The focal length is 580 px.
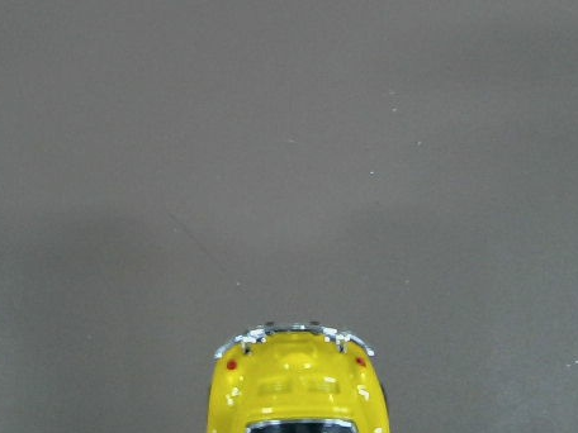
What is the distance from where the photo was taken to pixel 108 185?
30.1 cm

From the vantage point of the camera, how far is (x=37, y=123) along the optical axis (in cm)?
29.9

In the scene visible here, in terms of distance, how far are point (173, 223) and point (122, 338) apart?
6.4 cm

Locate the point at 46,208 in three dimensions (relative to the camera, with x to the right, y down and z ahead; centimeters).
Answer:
(-12.6, -0.4, 29.7)

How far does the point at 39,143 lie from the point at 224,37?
0.11 m

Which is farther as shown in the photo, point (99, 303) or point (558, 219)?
point (558, 219)

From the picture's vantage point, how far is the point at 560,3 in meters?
0.33

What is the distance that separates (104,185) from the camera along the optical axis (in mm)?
301

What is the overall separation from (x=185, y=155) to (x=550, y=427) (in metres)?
0.23

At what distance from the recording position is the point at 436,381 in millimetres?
310

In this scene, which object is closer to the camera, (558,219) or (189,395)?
(189,395)

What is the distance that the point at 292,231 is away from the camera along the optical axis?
30.9 cm

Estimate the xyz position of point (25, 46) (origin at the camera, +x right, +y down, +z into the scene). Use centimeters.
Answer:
(-14.1, -9.1, 30.0)

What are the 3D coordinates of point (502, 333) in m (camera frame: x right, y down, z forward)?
(0.110, 0.061, 0.315)

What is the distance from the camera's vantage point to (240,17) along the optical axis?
31.3cm

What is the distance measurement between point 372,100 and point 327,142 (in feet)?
0.11

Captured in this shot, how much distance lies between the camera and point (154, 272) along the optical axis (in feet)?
0.98

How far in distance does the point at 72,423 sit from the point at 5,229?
0.10m

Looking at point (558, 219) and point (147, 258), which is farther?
point (558, 219)

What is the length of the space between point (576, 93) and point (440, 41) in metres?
0.08

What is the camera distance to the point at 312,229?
0.31m
